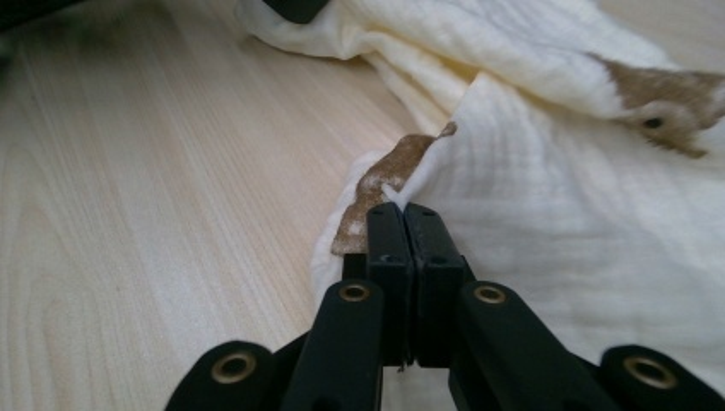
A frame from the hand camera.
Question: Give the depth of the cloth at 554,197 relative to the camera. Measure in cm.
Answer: 11 cm

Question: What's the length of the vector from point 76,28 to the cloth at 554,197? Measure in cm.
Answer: 27 cm

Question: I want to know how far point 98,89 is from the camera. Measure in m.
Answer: 0.19 m

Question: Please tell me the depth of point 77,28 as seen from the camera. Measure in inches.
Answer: 9 in

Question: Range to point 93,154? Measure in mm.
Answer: 173 mm

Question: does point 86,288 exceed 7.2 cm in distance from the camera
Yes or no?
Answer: yes

